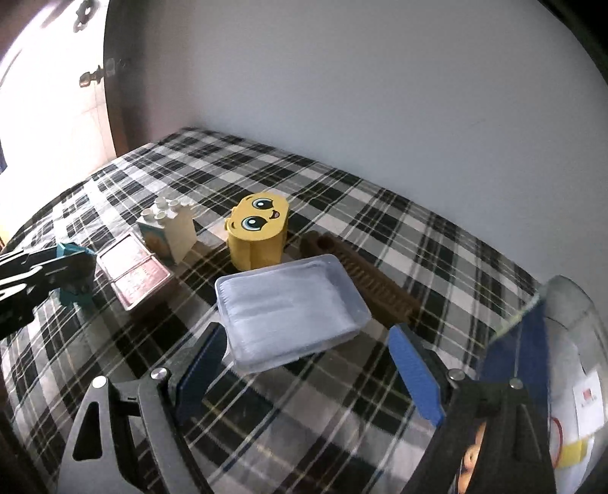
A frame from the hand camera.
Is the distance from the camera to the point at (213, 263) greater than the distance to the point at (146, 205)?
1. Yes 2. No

2

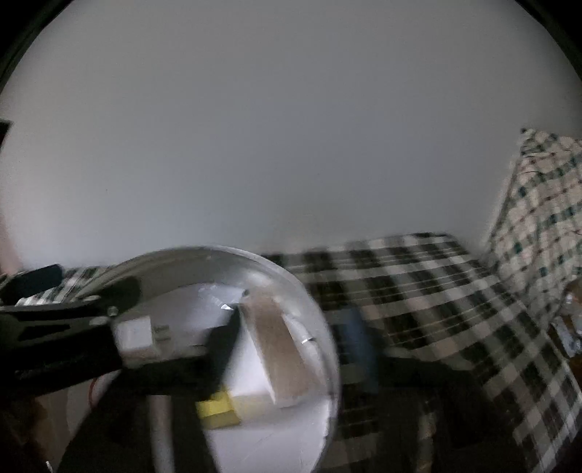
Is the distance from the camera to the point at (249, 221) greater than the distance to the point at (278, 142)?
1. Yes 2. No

1

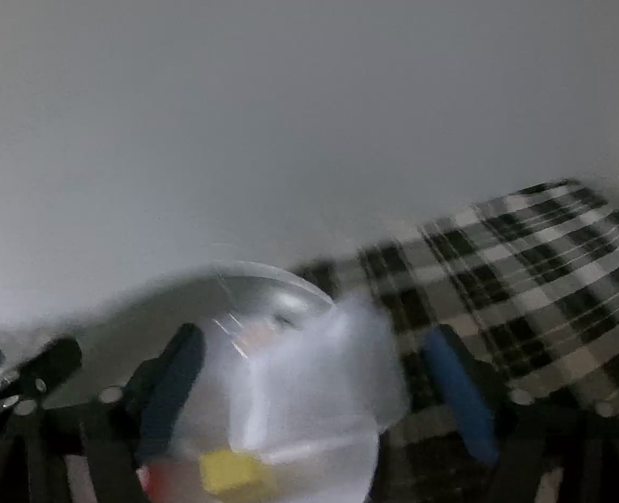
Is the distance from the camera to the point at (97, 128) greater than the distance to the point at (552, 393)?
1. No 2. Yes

2

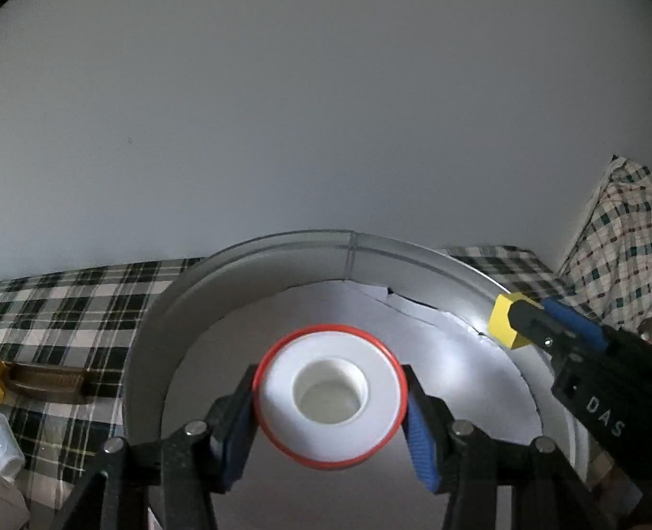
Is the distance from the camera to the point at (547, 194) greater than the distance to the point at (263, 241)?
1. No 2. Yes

2

